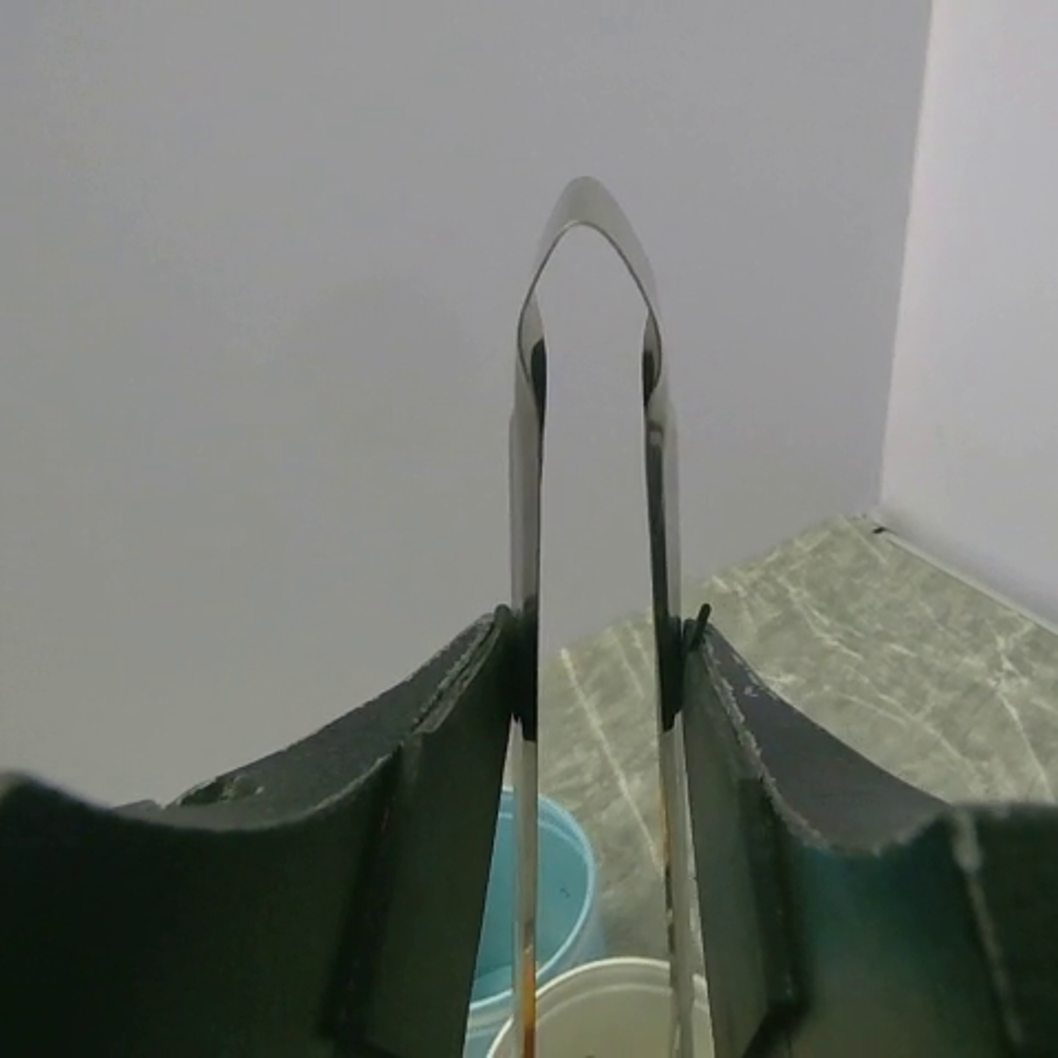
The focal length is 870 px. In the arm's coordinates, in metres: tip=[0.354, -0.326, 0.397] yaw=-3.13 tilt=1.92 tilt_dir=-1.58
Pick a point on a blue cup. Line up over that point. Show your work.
Blue cup: pixel (569, 880)
Spot straight below the gripper: below the picture
Offset right in the picture ≈ -0.036 m
Offset up in the picture ≈ 0.141 m
Picture right, in the arm's axes = (cos(yaw), sin(yaw)) = (cos(-3.13), sin(-3.13)) = (-1.000, -0.012)
Picture up, in the arm's axes = (-sin(yaw), cos(yaw)) = (0.012, -1.000)
Move = offset right × picture right + offset up × picture up = -0.036 × (-1.000, -0.012) + 0.141 × (0.012, -1.000) = (0.038, -0.141) m
New position = tip + move = (0.354, -0.326) + (0.038, -0.141) = (0.392, -0.467) m
Length of the move = √(0.038² + (-0.141)²) = 0.146 m
Lined up before moving (within 0.02 m)? 0.146 ≥ 0.02, so no
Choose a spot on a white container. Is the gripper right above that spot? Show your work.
White container: pixel (607, 1008)
Spot straight below the gripper: below the picture
Offset right in the picture ≈ -0.016 m
Offset up in the picture ≈ 0.078 m
Picture right, in the arm's axes = (cos(yaw), sin(yaw)) = (cos(-3.13), sin(-3.13)) = (-1.000, -0.012)
Picture up, in the arm's axes = (-sin(yaw), cos(yaw)) = (0.012, -1.000)
Move = offset right × picture right + offset up × picture up = -0.016 × (-1.000, -0.012) + 0.078 × (0.012, -1.000) = (0.017, -0.078) m
New position = tip + move = (0.354, -0.326) + (0.017, -0.078) = (0.371, -0.404) m
Length of the move = √(0.017² + (-0.078)²) = 0.080 m
Lined up (within 0.02 m)? 0.080 ≥ 0.02, so no
